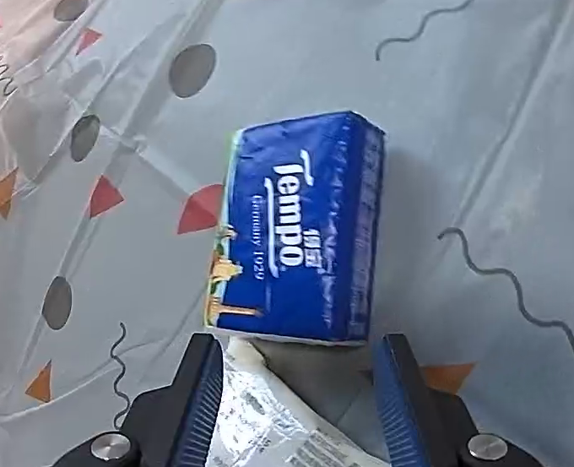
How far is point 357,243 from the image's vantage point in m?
0.158

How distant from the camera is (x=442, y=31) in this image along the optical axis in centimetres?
17.5

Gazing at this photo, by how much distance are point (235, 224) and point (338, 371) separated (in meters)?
0.061

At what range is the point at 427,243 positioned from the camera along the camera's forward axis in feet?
0.528

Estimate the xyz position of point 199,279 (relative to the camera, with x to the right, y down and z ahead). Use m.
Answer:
(-0.037, 0.020, 0.219)

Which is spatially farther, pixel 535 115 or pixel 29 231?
pixel 29 231

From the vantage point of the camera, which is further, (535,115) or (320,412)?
(320,412)

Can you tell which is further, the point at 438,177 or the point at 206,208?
the point at 206,208

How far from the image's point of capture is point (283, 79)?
8.57 inches

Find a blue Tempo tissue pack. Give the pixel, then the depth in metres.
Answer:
(300, 235), 0.158 metres

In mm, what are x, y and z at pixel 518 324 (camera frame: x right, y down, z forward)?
(67, 27, 138)

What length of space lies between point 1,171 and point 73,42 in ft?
0.356

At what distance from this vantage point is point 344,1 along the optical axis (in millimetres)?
208

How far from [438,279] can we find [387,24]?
104 mm

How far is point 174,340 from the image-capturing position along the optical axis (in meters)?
0.219

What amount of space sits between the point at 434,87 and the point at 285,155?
5.9 cm

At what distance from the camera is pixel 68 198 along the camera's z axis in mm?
295

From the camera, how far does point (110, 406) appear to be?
23.4 centimetres
